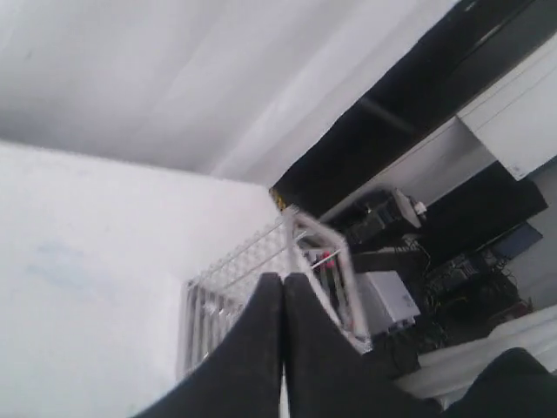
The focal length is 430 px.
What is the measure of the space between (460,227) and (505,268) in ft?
1.151

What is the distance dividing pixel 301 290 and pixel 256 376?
0.035 meters

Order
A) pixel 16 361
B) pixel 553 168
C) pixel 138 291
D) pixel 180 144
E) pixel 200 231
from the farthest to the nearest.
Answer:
pixel 553 168, pixel 180 144, pixel 200 231, pixel 138 291, pixel 16 361

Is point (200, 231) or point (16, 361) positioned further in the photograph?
point (200, 231)

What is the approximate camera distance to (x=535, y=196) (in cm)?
224.7

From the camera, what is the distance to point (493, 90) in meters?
1.548

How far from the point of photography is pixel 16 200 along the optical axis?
49.9cm

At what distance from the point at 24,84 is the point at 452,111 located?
1449 millimetres

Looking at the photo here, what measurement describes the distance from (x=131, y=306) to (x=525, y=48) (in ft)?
4.888

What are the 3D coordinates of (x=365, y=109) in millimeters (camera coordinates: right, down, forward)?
(296, -269, 1443)

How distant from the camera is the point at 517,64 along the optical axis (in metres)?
1.532

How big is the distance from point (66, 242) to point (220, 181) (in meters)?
0.364

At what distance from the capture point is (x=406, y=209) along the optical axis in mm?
2130

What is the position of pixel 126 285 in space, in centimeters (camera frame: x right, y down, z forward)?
(-18.4, 11.7, 52.8)

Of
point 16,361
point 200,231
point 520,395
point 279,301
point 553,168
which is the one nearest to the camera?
point 279,301

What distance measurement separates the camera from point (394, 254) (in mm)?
2430

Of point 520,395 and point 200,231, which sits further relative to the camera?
point 520,395

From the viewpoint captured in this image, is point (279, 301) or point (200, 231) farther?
point (200, 231)

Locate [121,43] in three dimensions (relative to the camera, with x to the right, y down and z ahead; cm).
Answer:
(-20.7, -19.5, 57.5)

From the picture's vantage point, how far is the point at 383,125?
1571mm

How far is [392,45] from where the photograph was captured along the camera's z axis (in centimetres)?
87.2

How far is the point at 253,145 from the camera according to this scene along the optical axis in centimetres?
91.1

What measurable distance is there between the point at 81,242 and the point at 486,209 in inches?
90.79
